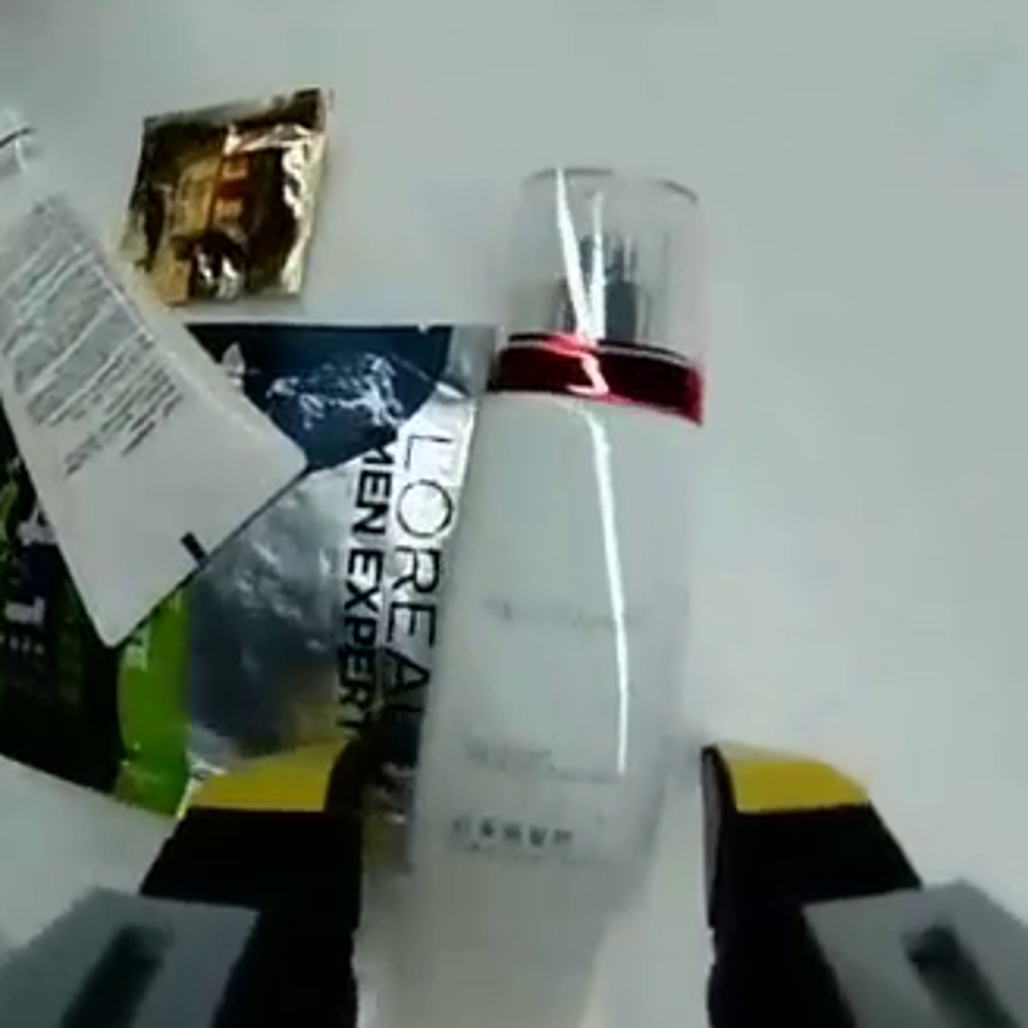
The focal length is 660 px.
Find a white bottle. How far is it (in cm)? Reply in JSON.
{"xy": [553, 719], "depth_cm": 9.4}
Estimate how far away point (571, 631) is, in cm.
9.8
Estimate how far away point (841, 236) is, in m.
0.157
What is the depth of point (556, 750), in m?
0.093
